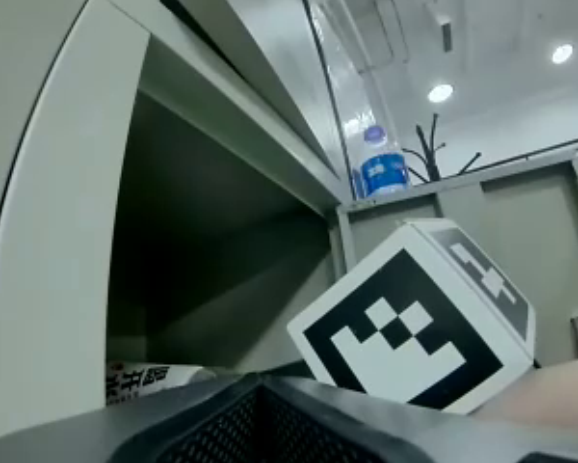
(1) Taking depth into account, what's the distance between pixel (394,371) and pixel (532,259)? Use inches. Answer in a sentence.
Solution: The straight-line distance between pixel (394,371) and pixel (532,259) is 9 in.
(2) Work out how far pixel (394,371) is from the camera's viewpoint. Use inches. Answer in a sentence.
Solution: The picture puts pixel (394,371) at a depth of 4 in.
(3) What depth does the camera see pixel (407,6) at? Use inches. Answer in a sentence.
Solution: The distance from the camera to pixel (407,6) comes out to 132 in.
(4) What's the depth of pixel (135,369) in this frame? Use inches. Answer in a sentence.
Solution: The estimated depth of pixel (135,369) from the camera is 8 in.
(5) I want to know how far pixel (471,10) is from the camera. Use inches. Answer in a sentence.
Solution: The range from the camera to pixel (471,10) is 129 in.
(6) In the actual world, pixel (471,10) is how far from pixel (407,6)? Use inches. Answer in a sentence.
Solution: The straight-line distance between pixel (471,10) and pixel (407,6) is 39 in.
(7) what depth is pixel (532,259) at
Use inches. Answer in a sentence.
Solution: By my estimate, pixel (532,259) is 9 in from the camera.
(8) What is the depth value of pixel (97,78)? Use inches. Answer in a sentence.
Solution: Pixel (97,78) sits 3 in from the camera.
